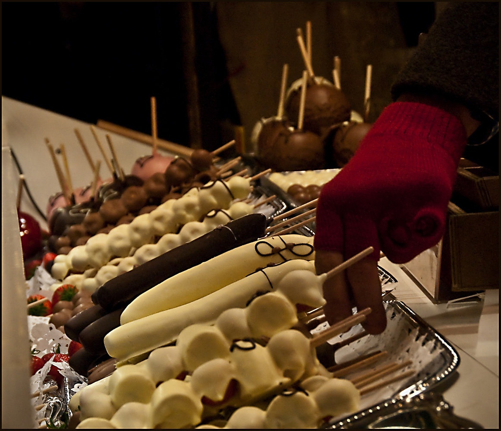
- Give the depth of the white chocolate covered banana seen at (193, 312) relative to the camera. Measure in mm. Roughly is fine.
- Roughly 563 millimeters
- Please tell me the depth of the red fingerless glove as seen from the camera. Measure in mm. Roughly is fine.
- Roughly 517 millimeters
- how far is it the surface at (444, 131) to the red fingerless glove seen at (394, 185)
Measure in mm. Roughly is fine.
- Roughly 66 millimeters
